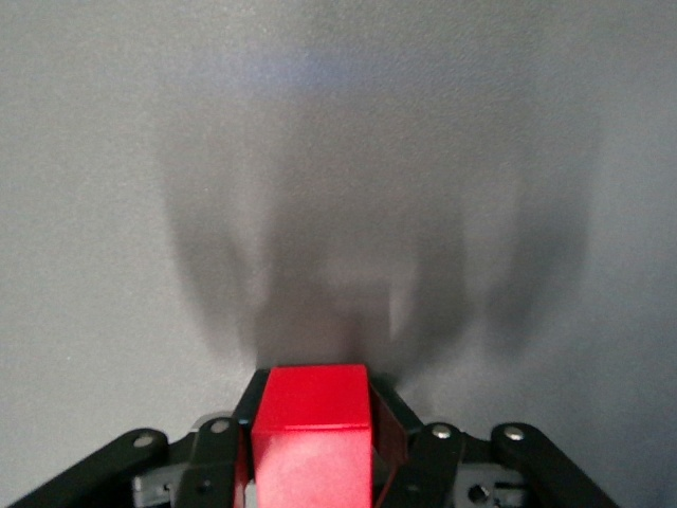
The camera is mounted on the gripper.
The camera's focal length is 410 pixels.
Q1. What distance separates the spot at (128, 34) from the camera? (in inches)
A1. About 4.7in from the camera.

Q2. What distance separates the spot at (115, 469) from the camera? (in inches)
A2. About 3.9in from the camera.

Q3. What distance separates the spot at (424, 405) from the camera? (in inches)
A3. About 6.2in from the camera.

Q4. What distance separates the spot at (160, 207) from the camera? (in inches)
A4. About 5.3in from the camera.

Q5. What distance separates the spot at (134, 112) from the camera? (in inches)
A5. About 5.0in from the camera.

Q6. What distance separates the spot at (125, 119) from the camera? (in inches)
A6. About 5.0in from the camera.

